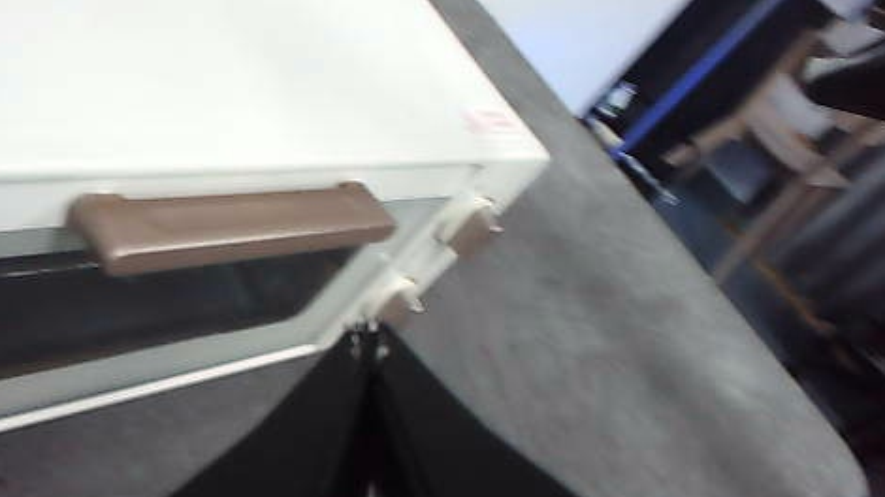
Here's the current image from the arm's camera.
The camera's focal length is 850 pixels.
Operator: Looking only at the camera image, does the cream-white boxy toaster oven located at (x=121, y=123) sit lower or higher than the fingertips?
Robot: higher
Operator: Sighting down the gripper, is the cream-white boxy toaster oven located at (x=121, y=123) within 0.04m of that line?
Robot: no
